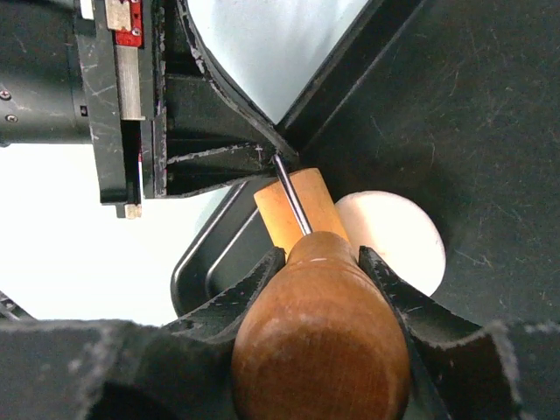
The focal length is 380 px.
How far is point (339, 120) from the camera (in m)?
0.222
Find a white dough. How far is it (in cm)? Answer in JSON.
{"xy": [388, 225], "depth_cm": 21.1}
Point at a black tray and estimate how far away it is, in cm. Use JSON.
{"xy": [498, 109], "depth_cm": 19.1}
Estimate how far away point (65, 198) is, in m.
0.328
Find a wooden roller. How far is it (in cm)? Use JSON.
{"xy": [320, 359], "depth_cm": 6.1}
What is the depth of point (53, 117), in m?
0.138
